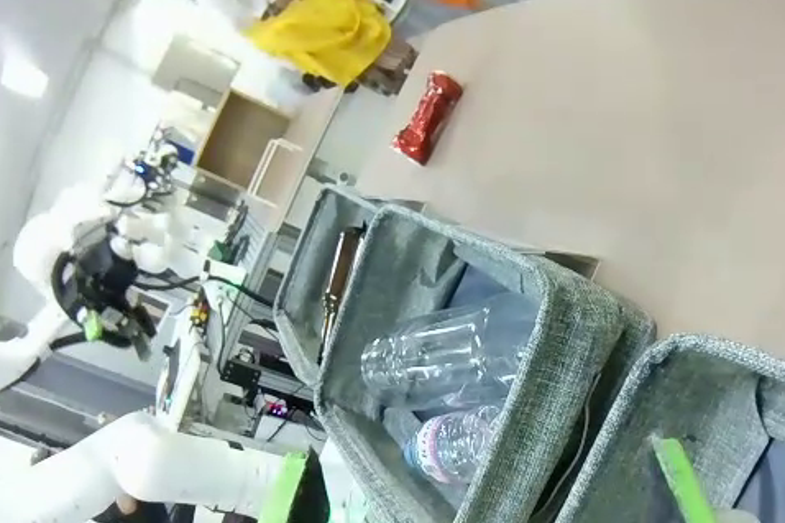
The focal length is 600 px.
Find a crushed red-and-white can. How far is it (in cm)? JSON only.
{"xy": [417, 140], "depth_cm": 77.3}
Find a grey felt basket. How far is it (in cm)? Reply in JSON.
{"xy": [413, 260], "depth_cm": 60.4}
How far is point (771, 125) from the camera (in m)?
0.356
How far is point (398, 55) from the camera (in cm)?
236.9
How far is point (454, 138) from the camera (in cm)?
75.5
